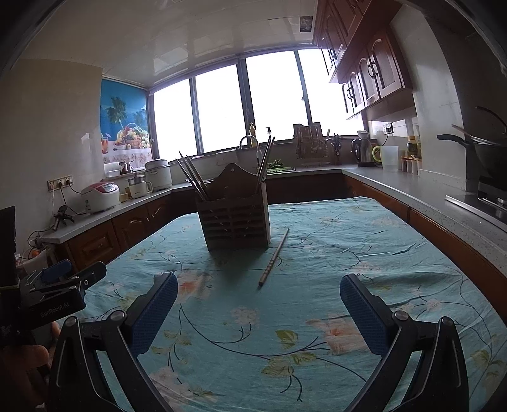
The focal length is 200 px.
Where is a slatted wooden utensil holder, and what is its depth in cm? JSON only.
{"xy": [234, 219], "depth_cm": 40.6}
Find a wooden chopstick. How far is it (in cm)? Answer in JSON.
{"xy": [272, 262], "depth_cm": 34.6}
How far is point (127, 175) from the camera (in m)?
1.639
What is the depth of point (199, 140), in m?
2.171
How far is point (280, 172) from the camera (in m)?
1.447
